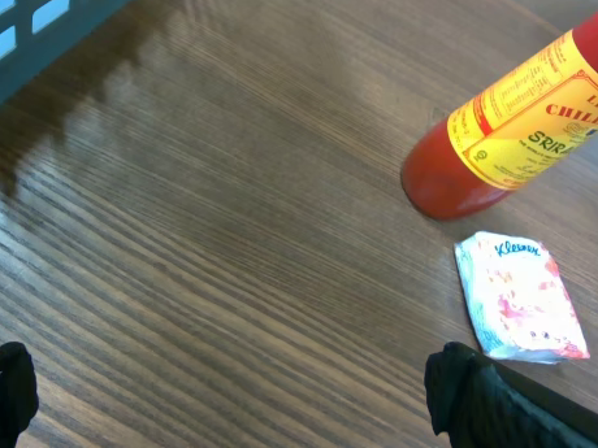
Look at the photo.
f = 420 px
The forward distance from the fingertips along the gripper's axis to the bottle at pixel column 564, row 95 is 13.2cm.
The up/down move of the end effector in its own frame that lines it up with the bottle is 3.6cm up.
The gap between the jaw tips and the red-and-white soft packet is about 21.4cm.
Measured against the claw, the bottle lies right.
